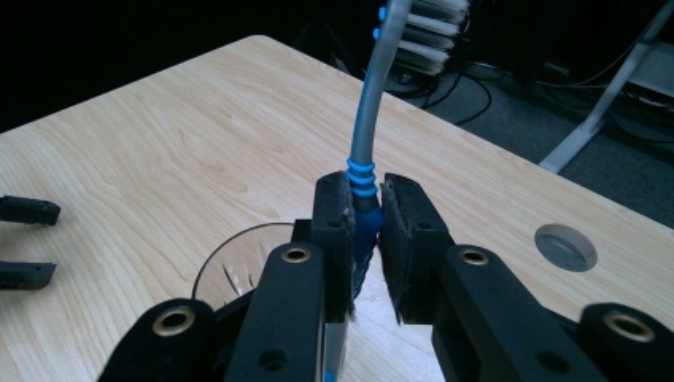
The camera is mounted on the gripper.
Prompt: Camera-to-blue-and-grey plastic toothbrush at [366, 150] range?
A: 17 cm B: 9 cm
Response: B: 9 cm

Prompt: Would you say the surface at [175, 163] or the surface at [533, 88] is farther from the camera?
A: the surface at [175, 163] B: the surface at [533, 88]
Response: B: the surface at [533, 88]

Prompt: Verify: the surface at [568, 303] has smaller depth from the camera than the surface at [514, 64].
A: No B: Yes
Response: B: Yes

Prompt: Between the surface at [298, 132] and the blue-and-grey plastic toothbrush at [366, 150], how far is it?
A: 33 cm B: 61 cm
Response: A: 33 cm

